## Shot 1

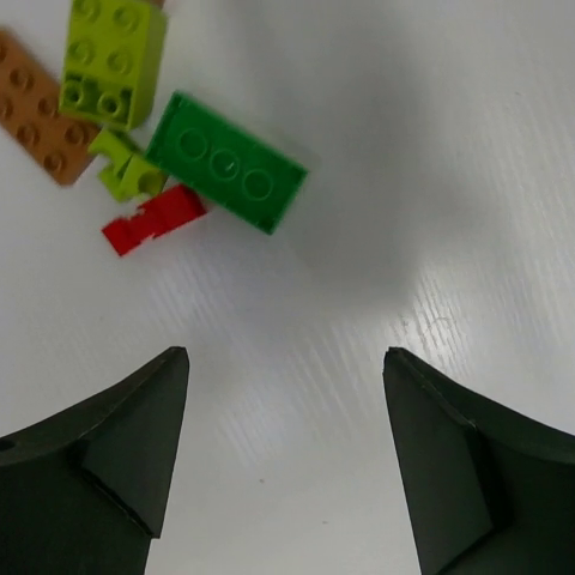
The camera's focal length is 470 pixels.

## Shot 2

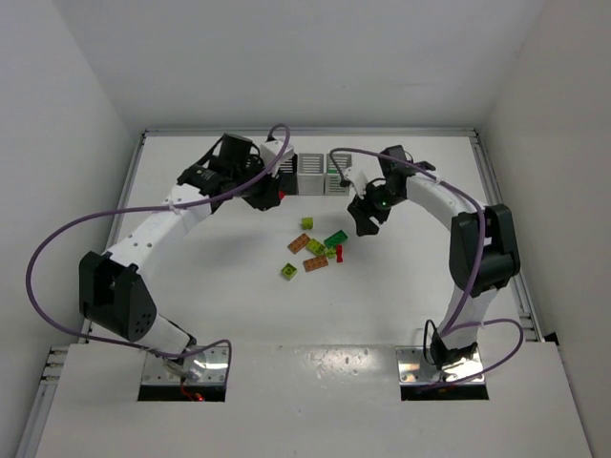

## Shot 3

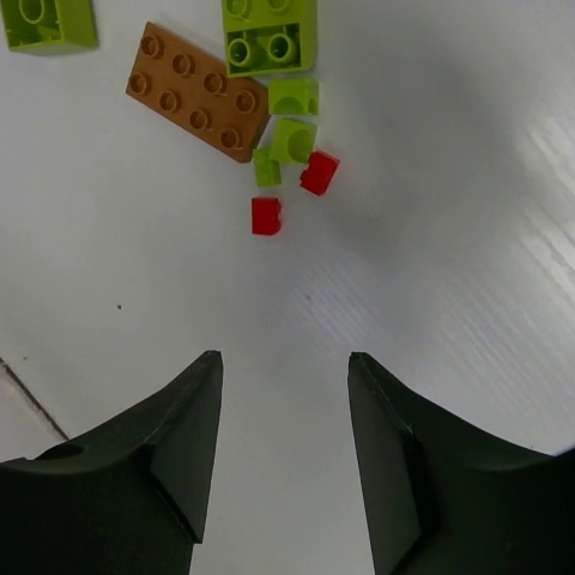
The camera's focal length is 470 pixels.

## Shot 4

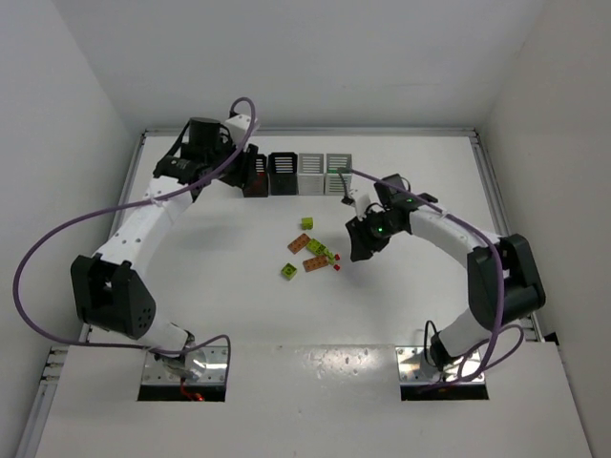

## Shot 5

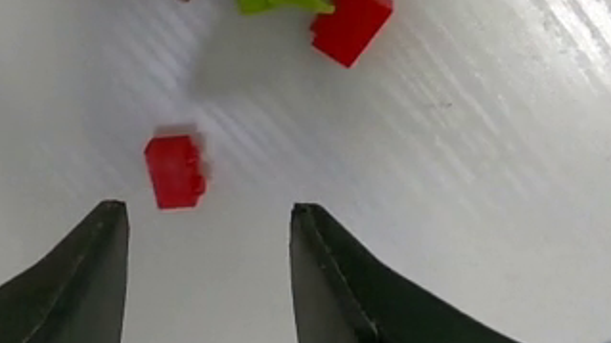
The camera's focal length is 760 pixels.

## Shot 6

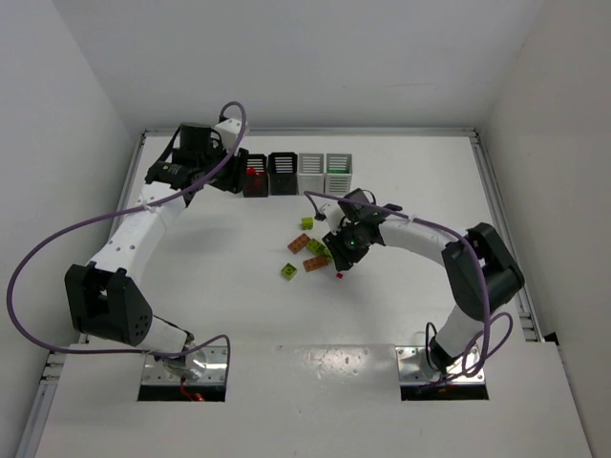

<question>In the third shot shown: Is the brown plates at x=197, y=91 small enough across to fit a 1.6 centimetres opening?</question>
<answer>No.</answer>
